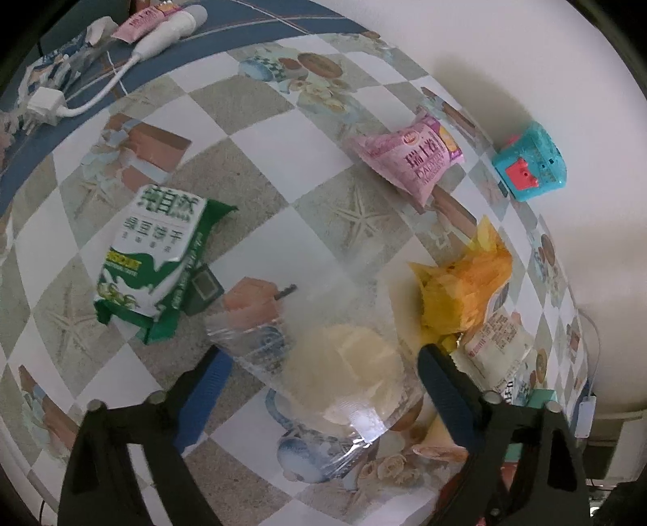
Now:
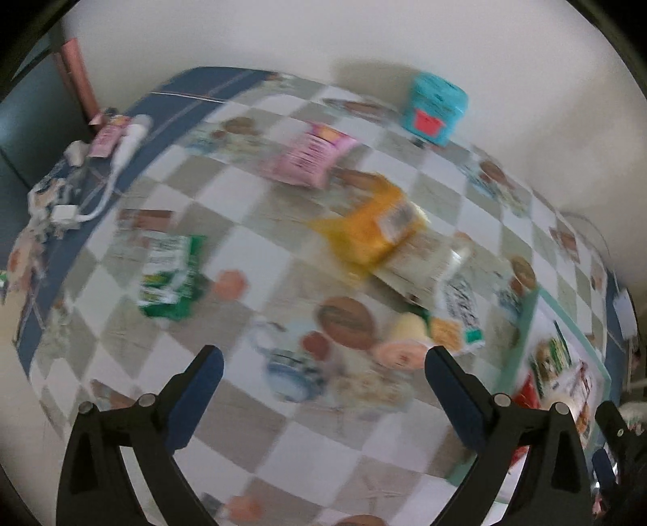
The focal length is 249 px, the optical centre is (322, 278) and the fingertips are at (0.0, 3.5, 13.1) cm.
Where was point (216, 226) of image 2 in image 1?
[254, 195]
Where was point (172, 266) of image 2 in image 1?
[162, 248]
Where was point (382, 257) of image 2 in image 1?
[466, 334]
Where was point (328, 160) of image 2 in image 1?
[441, 171]
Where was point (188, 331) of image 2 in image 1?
[165, 361]
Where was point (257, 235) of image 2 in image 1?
[315, 237]
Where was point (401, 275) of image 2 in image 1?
[476, 363]
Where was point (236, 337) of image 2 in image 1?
[244, 394]
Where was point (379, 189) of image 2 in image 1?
[501, 253]
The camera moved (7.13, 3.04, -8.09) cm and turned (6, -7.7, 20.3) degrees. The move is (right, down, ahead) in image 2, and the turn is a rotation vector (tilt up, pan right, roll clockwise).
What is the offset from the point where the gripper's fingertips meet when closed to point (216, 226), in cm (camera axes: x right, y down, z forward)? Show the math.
Same point in image 1: (254, 195)
Lens distortion: too large to triangulate
Estimated depth: about 22.7 cm
Right of the camera: about -10.5 cm
Down from the camera: about -5.1 cm
Offset = (right, down, depth) - fingertips = (-10.5, -5.1, 22.7) - (0.0, 3.5, 13.1) = (-10.5, -8.6, 9.6) cm
Between the fingers? no
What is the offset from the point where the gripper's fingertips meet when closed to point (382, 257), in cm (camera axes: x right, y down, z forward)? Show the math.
Same point in image 1: (466, 334)
Lens distortion: too large to triangulate
Estimated depth: about 20.8 cm
Right of the camera: about 5.2 cm
Down from the camera: about -1.8 cm
Offset = (right, down, depth) - fingertips = (5.2, -1.8, 20.8) - (0.0, 3.5, 13.1) = (5.2, -5.3, 7.7) cm
Between the fingers? no
